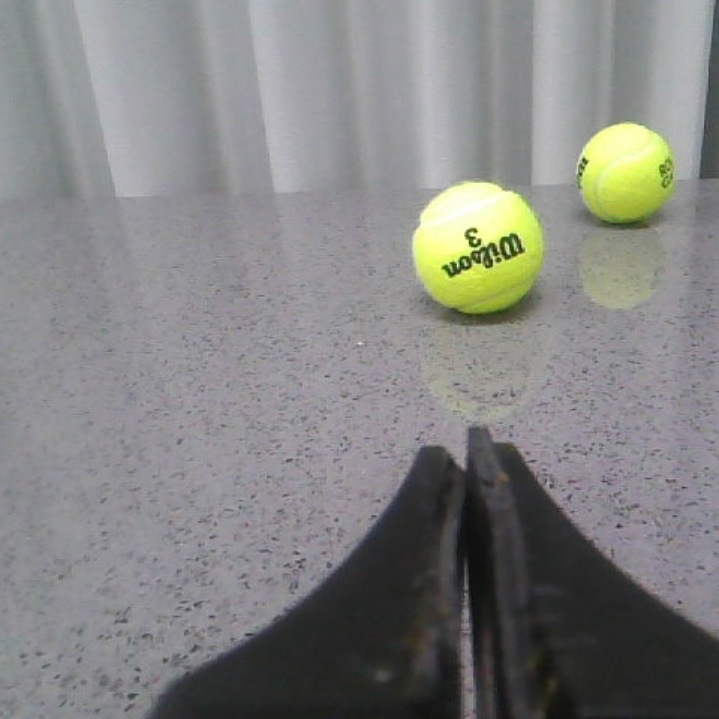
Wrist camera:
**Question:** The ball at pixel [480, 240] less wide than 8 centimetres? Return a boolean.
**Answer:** true

